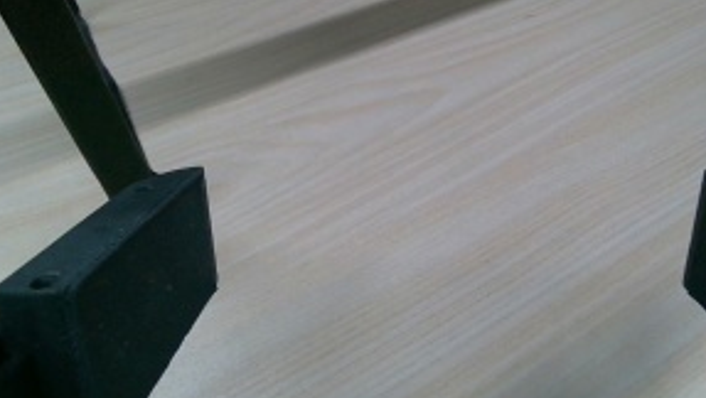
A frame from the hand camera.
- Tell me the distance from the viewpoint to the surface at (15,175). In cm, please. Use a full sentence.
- In camera coordinates, the surface at (15,175) has a depth of 28.9 cm.
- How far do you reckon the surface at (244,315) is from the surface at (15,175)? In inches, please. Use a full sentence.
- Going straight from the surface at (244,315) to the surface at (15,175) covers 6.5 in.
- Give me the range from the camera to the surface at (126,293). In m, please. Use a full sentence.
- The estimated depth of the surface at (126,293) from the camera is 0.077 m.
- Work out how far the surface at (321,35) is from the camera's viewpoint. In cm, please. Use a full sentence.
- The camera is separated from the surface at (321,35) by 36.3 cm.
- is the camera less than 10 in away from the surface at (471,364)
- Yes
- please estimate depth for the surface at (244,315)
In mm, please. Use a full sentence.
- The distance from the camera to the surface at (244,315) is 206 mm.
